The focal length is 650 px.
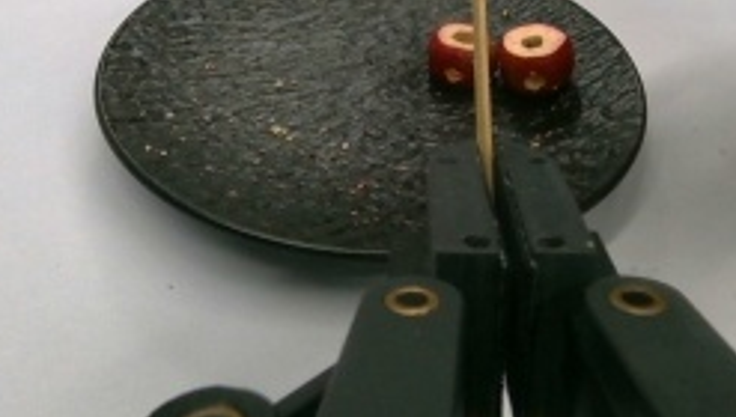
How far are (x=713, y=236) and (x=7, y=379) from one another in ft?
0.736

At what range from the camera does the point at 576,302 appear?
0.075m

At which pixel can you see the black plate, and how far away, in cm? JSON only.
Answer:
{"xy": [263, 102], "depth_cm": 24.9}

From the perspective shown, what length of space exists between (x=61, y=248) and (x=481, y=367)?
0.171 meters

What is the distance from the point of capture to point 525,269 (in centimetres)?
7.8

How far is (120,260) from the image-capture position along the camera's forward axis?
0.209 metres

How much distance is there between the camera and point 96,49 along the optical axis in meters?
0.290

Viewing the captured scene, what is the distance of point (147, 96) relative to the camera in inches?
9.28

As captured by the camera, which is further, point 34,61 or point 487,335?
point 34,61

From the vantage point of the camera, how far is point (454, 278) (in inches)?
3.13

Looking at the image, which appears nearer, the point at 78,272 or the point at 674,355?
the point at 674,355

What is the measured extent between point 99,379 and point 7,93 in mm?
144

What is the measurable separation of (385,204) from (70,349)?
0.099m

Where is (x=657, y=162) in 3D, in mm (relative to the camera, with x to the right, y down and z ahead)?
(116, -18, 250)

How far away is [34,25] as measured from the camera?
302mm

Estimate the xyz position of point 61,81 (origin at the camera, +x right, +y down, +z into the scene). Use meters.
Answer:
(-0.125, -0.052, 0.273)

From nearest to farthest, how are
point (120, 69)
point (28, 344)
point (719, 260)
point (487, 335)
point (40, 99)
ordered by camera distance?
point (487, 335) → point (28, 344) → point (719, 260) → point (120, 69) → point (40, 99)

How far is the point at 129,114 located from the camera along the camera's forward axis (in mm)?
224

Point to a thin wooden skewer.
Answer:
(478, 13)
